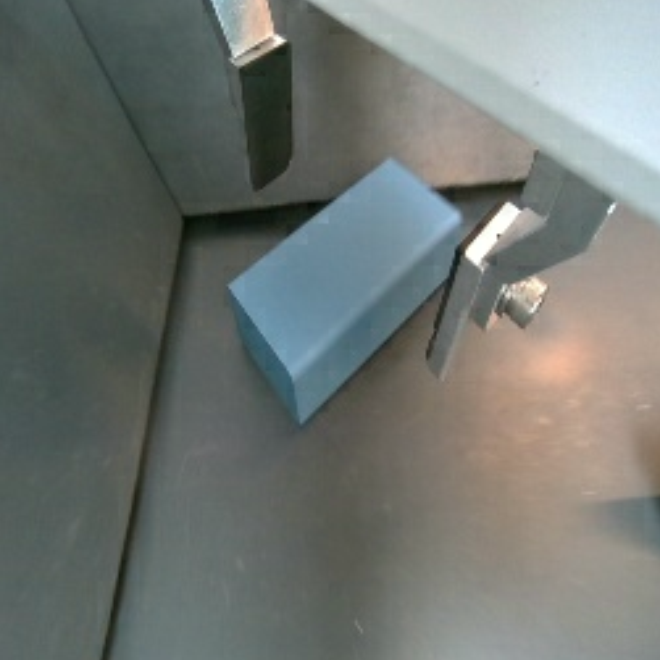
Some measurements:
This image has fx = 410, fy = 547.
what is distance of pixel (490, 629) to the camera
Measure in cm. Don't use digits.
Answer: Fourteen centimetres.
Distance of pixel (348, 259) from the lens (cm)? Don't use digits.
Answer: Eighteen centimetres.
Please give distance of pixel (453, 527) from pixel (90, 587). Measure in cm. Don't use digits.
Answer: Thirteen centimetres.
What is the direct line distance between pixel (240, 395) and pixel (348, 259) (cm)? Don't use digits.
Answer: Seven centimetres.
How much distance separates the camera from pixel (90, 587) (cm)? Don't use digits.
Answer: Fourteen centimetres.
Can you tell how far pixel (419, 411) is from the camera (cm)? Don't use digits.
Answer: Eighteen centimetres.
How far off is pixel (419, 411) from pixel (274, 124) (cm)? Don't use digits.
Answer: Eleven centimetres.
